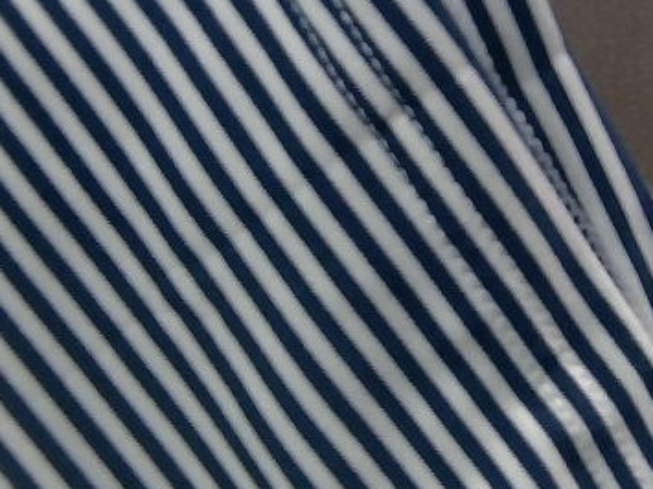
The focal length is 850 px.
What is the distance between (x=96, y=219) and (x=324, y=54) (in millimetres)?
46

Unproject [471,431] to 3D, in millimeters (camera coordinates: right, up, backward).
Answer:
(24, -31, -140)

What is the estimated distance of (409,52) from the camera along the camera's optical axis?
0.14m

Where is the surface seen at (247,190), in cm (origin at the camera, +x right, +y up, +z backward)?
(-1.3, 0.9, -14.2)

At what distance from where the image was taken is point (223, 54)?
0.14 m

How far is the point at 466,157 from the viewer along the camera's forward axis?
5.45 inches

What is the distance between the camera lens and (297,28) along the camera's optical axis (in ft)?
0.46

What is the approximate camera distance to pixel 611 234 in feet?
0.46

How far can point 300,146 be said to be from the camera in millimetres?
140

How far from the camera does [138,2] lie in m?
0.14

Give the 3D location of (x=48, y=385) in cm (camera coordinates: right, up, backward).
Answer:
(-4.5, -2.3, -14.4)

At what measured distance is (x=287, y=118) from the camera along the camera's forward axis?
5.53 inches

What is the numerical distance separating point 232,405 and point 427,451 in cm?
3.3

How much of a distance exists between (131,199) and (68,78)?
0.073ft

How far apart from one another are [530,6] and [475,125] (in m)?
0.02

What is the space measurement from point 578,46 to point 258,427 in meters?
0.08

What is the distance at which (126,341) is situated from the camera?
14.4 centimetres

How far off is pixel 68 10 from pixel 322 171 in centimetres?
4.9
